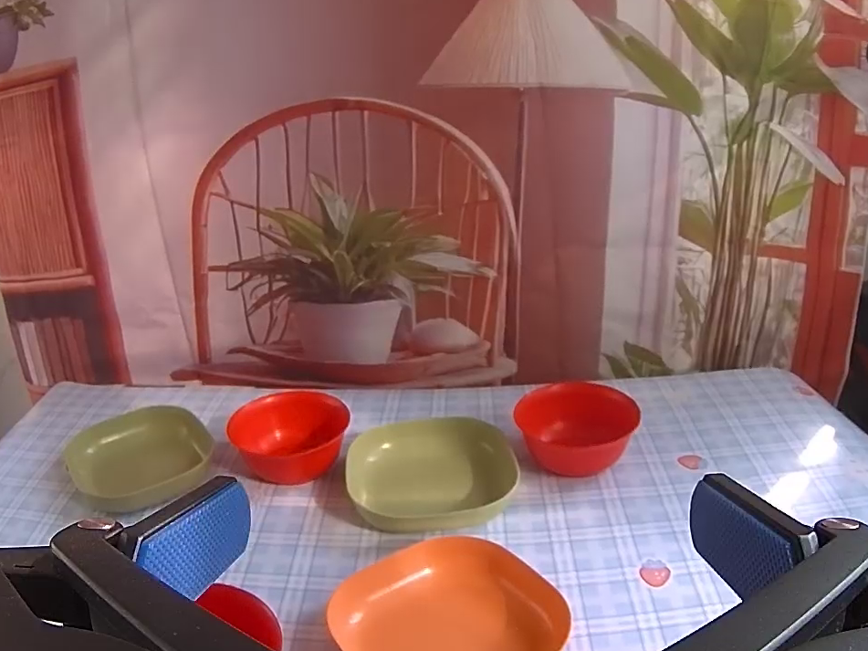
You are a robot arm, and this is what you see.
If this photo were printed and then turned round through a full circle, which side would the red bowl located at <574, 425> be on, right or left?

right

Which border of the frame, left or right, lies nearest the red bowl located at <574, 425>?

right

